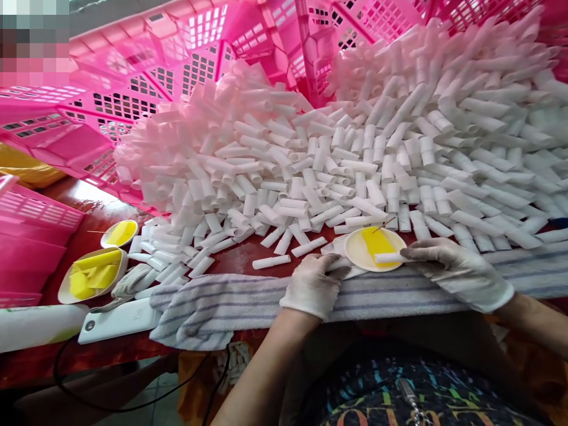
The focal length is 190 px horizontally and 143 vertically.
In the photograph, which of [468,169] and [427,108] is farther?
[427,108]

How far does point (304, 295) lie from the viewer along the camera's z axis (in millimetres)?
246

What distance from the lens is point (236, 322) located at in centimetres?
31.3

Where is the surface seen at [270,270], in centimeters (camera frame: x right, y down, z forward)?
(-2.6, 15.2, 37.3)

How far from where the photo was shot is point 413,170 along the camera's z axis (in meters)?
0.345

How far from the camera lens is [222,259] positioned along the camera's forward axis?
16.19 inches

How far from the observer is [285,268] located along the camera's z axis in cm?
36.6

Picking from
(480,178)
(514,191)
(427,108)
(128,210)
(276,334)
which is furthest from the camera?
(128,210)

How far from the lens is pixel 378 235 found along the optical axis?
305mm

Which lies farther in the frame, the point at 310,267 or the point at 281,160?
the point at 281,160

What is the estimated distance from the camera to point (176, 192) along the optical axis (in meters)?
0.402

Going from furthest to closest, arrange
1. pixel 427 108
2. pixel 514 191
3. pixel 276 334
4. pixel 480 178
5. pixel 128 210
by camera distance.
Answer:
pixel 128 210, pixel 427 108, pixel 480 178, pixel 514 191, pixel 276 334

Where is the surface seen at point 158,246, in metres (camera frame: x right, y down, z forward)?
(-0.271, 0.097, 0.437)

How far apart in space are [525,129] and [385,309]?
48.8 cm

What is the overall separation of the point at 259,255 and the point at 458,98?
54.9 centimetres

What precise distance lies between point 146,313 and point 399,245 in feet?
1.581

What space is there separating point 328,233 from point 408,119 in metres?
0.357

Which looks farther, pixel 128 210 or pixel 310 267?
pixel 128 210

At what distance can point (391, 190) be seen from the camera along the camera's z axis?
33.0 centimetres

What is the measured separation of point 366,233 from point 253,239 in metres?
0.237

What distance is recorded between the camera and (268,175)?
1.367ft

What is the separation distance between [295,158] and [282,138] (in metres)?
0.060

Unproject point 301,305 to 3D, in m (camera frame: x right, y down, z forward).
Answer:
(0.024, 0.162, 0.241)
